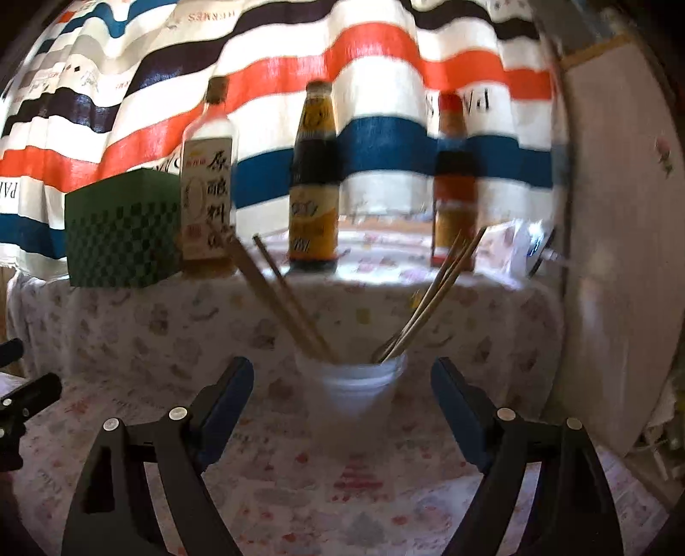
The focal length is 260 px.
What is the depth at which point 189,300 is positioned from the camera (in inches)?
10.00

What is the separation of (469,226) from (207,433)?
328 mm

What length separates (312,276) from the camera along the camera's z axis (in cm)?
27.8

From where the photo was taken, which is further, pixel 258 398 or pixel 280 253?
pixel 280 253

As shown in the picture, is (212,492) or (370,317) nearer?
(212,492)

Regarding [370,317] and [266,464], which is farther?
[370,317]

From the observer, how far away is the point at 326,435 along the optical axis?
21.3cm

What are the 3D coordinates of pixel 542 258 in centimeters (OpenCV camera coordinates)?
(27.6, -4.2, 28.6)

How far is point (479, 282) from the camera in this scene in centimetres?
27.8

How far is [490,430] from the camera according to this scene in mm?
64

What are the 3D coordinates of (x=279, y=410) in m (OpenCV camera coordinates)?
(-0.072, 0.139, 0.272)

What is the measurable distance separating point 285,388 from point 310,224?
0.19 m

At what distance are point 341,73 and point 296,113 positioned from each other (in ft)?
0.25

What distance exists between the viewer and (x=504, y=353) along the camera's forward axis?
278 millimetres

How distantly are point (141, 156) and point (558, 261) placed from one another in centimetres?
63.8

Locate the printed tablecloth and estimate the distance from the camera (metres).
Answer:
[343,492], 0.165 metres

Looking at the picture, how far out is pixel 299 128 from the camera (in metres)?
0.27

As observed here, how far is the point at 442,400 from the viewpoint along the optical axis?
0.10 meters
